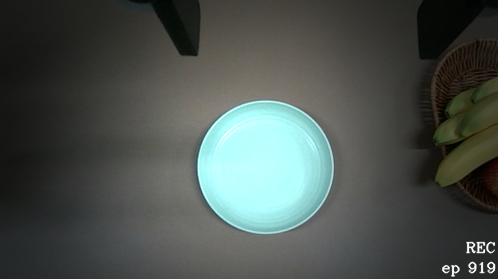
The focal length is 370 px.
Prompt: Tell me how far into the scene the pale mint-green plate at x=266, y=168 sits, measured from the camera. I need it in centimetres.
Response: Approximately 56.3 cm.

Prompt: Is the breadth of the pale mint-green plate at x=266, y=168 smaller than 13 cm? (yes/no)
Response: No.

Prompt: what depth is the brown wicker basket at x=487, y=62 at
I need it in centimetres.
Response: Approximately 59.9 cm.

